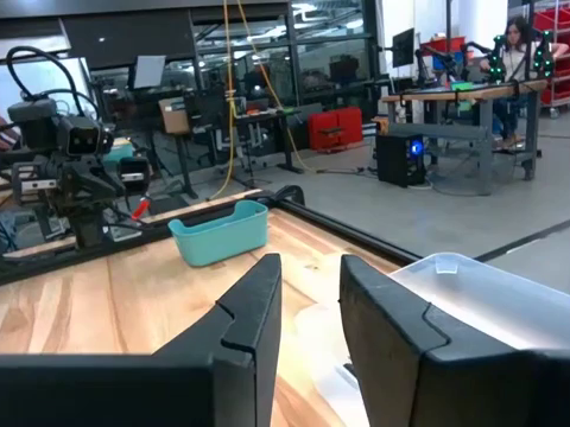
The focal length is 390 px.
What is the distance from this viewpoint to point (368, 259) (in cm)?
54.1

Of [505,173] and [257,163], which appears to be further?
[257,163]

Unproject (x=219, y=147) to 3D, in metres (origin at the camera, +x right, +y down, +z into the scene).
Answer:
(-0.737, -0.739, 4.316)

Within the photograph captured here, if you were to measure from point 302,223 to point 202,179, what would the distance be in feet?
12.44

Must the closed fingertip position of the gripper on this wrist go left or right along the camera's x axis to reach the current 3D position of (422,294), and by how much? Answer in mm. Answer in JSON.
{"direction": "right", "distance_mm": 125}

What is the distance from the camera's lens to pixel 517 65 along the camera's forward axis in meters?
3.12

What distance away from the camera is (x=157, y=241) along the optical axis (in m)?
0.73

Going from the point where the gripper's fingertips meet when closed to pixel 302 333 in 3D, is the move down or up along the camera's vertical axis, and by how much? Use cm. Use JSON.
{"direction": "down", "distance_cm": 10.8}

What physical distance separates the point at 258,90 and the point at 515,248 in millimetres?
3268

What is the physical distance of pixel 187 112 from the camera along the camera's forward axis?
3.77 meters

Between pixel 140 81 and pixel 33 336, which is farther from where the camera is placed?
pixel 140 81

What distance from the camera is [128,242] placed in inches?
28.06

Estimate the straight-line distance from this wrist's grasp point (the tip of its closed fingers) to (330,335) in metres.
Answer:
0.31

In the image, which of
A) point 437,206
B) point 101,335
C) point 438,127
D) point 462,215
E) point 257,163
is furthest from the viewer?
point 257,163

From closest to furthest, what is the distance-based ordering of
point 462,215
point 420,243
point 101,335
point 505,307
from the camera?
point 505,307 < point 101,335 < point 420,243 < point 462,215

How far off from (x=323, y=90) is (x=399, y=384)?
534.8 cm

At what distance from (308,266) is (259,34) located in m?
4.55

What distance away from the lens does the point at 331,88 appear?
5.18 m

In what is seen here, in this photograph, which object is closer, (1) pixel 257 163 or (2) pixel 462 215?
(2) pixel 462 215

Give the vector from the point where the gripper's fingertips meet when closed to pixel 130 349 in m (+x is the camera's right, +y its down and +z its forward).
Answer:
(-0.177, 0.129, 0.306)

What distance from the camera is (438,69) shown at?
12.458ft

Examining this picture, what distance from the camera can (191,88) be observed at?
4.11m

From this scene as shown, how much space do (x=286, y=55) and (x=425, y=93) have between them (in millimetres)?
2142

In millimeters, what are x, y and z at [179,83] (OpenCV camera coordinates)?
(-1112, -1379, 4062)

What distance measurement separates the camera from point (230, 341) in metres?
0.06

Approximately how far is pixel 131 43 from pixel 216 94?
100.8cm

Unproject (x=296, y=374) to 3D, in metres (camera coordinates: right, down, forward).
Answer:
(0.010, 0.144, 0.348)
